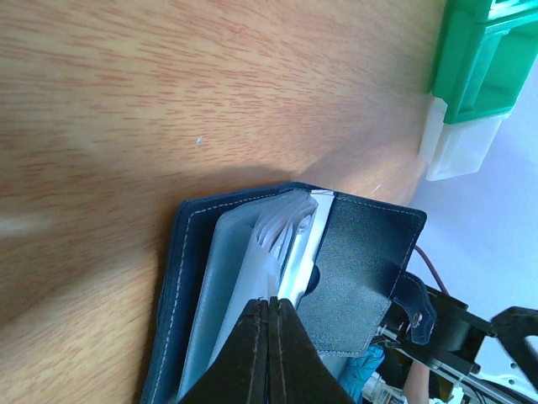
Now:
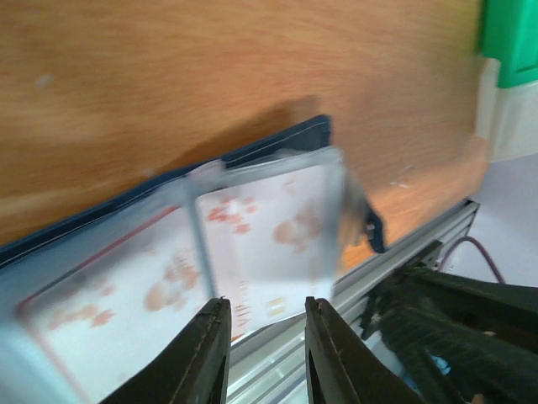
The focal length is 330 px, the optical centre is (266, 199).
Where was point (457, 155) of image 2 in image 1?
[406, 173]
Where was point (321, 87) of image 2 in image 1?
[342, 130]
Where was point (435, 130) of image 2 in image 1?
[397, 155]
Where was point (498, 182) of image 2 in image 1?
[427, 193]
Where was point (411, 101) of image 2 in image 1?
[388, 134]
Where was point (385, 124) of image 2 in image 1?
[370, 154]
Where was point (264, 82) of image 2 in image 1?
[312, 129]
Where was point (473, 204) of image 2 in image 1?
hidden
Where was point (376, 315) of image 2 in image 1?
hidden
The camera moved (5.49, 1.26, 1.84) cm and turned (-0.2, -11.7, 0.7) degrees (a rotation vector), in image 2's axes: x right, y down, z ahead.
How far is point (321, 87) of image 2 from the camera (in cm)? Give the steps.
Same point in image 1: (342, 130)
Lens distortion: small
Corrected for the turn = (342, 130) rotated by (0.2, 11.7, -0.7) degrees = (417, 122)
Shift in x = 417 − 321 = 96 px
Pixels from centre = 417 − 266 = 151 px
Depth = (focal length × move right − pixels from centre × move ahead) / shift = (330 × 5.49 − 151 × 1.84) / 96 = (1811.7 − 277.84) / 96 = 1533.86 / 96 = 16.0 cm
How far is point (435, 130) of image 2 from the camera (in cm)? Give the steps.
Same point in image 1: (397, 155)
Lens distortion: small
Corrected for the turn = (397, 155) rotated by (0.2, 11.7, -0.7) degrees = (483, 147)
Shift in x = 483 − 435 = 48 px
Pixels from centre = 483 − 266 = 217 px
Depth = (focal length × move right − pixels from centre × move ahead) / shift = (330 × 5.49 − 217 × 1.84) / 48 = (1811.7 − 399.28) / 48 = 1412.42 / 48 = 29.4 cm
